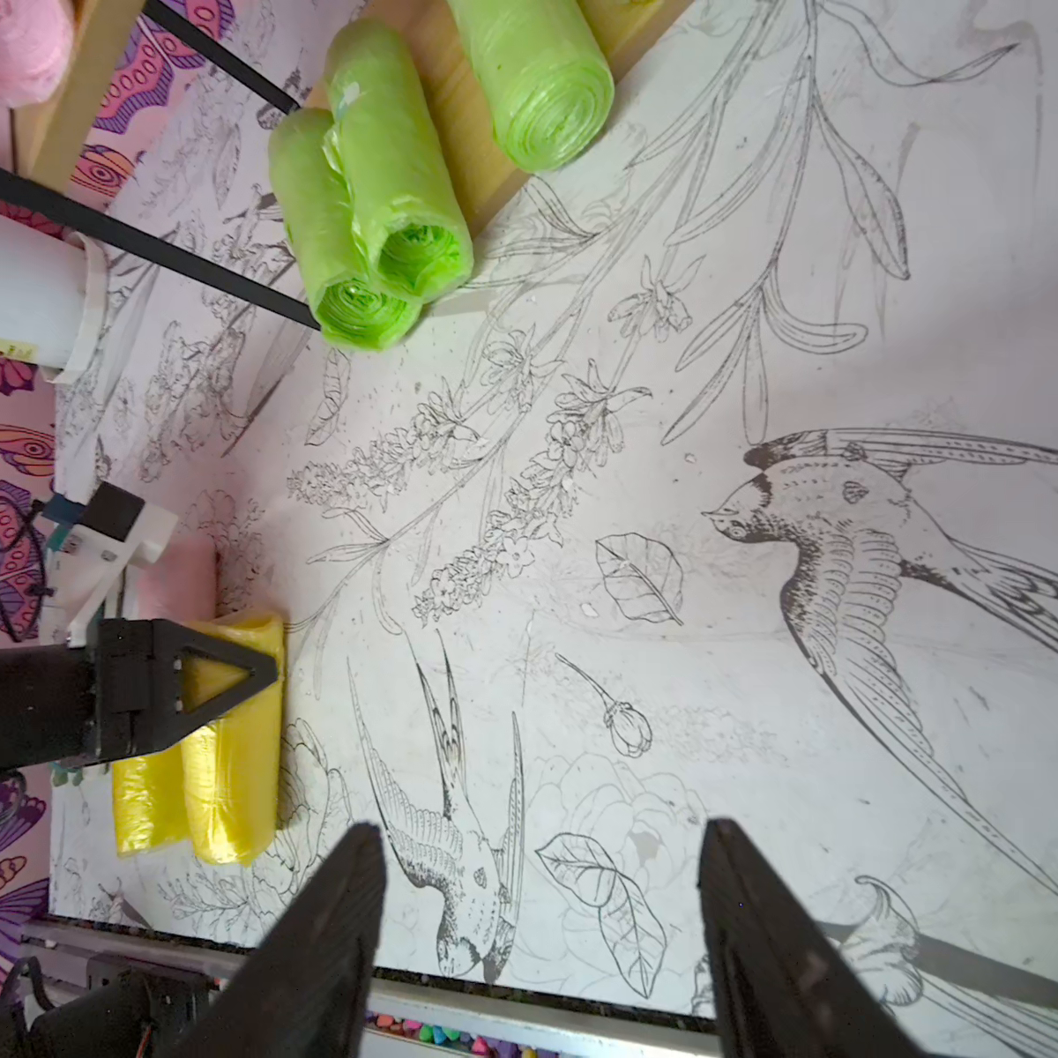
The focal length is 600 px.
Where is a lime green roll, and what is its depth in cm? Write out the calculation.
Location: (381, 141)
Opposite edges: (343, 177), (440, 145)
Apparent size = √((440 − 343)² + (177 − 145)²) = 102 px
True size ≈ 5.0 cm
Distance from the camera = focal length × true size ÷ apparent size = 600 × 5.0 ÷ 102 = 29.4 cm
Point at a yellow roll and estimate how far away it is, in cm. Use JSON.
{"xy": [228, 751], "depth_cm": 37.0}
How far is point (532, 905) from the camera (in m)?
0.270
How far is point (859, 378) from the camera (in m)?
0.209
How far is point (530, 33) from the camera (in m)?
0.246
